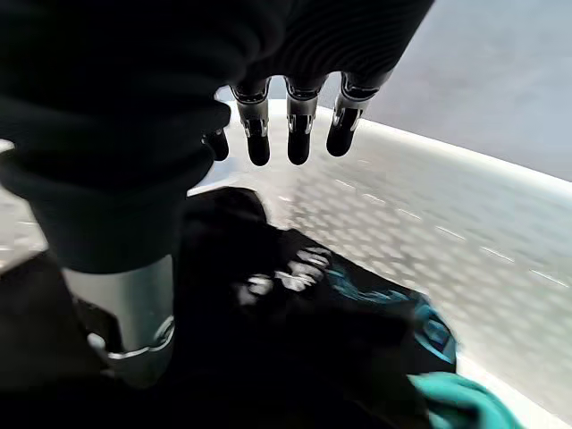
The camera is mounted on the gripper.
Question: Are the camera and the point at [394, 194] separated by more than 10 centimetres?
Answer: Yes

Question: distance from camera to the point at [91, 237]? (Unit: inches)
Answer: 2

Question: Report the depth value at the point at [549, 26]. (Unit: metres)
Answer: 0.29

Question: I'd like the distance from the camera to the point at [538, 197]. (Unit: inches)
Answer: 6

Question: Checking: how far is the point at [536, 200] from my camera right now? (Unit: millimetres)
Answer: 157

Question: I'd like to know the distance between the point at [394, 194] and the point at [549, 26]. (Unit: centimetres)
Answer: 28

